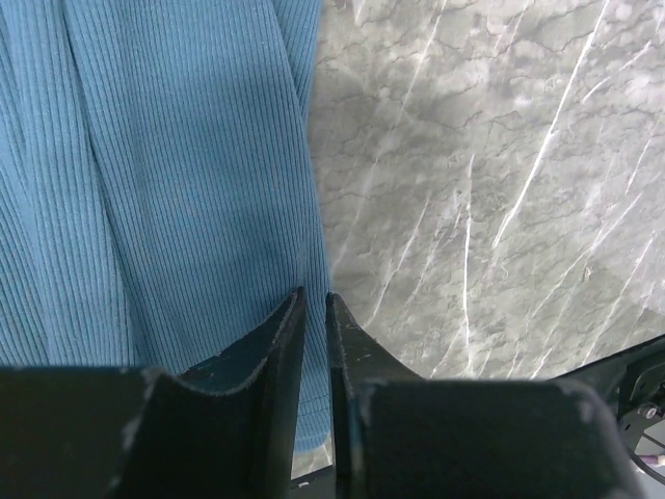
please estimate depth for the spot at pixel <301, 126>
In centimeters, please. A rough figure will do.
13 centimeters
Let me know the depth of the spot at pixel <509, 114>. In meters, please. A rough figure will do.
0.17 meters
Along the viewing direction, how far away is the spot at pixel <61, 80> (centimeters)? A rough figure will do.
11 centimeters
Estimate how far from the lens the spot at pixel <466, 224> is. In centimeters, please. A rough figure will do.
18 centimeters
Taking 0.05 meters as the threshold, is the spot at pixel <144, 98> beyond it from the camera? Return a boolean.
true
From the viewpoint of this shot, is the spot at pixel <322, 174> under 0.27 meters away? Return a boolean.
true
